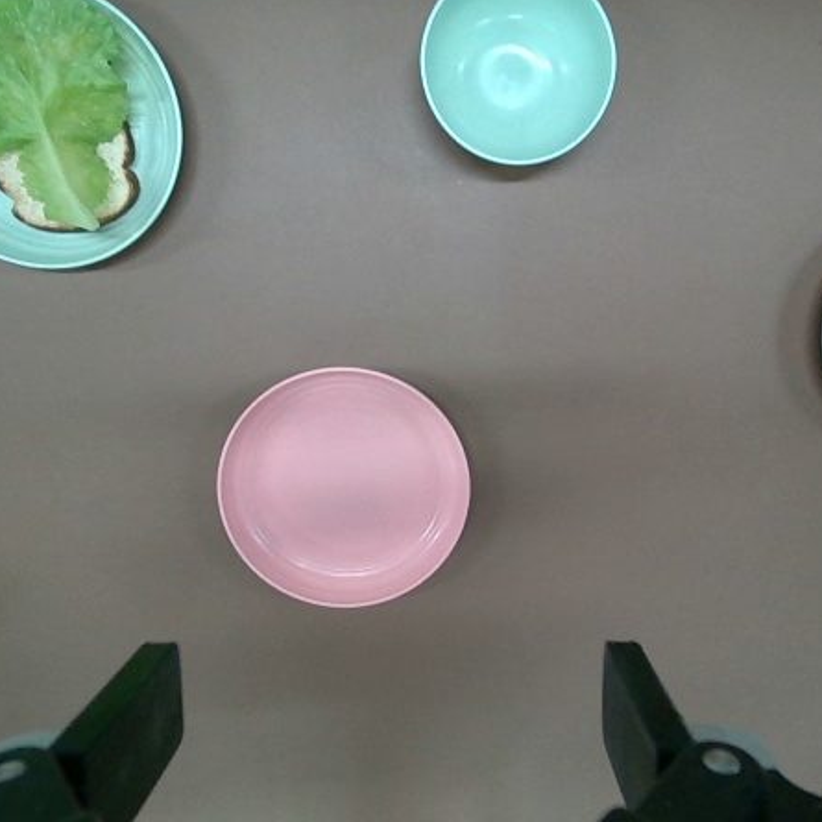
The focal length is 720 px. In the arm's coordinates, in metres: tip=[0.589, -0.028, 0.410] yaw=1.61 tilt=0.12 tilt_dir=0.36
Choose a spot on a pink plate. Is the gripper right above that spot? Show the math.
Pink plate: pixel (342, 479)
Spot straight below the gripper: (406, 358)
Offset right in the picture: about -0.055 m
Offset up in the picture: about -0.099 m
Picture right, in the arm's axes = (cos(yaw), sin(yaw)) = (cos(1.61), sin(1.61)) = (-0.039, 0.999)
Picture up, in the arm's axes = (-sin(yaw), cos(yaw)) = (-0.999, -0.039)
Move = offset right * picture right + offset up * picture up = -0.055 * (-0.039, 0.999) + (-0.099) * (-0.999, -0.039) = (0.101, -0.051) m
Goal = tip + move = (0.589, -0.028) + (0.101, -0.051) = (0.690, -0.079) m
Distance to move = sqrt(0.101^2 + (-0.051)^2) = 0.113 m
Lined up (within 0.02 m)? 0.113 >= 0.02, so no
